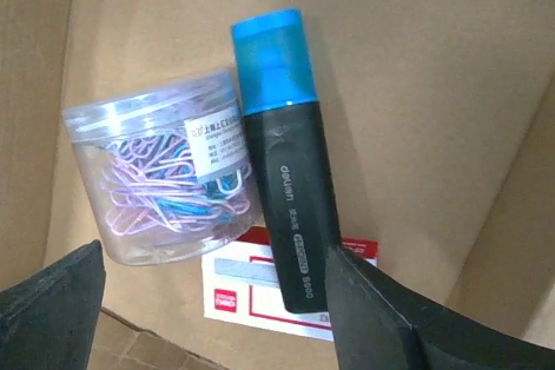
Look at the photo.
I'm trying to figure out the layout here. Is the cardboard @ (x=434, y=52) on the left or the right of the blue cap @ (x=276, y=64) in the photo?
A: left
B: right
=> B: right
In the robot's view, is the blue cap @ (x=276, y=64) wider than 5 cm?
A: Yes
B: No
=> B: No
